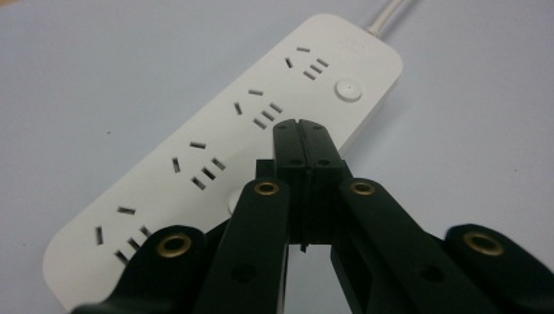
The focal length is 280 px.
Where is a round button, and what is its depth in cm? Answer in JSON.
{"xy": [346, 88], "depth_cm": 15.5}
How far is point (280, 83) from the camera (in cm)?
15.5
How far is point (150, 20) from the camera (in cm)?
21.4
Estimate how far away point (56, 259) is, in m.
0.110
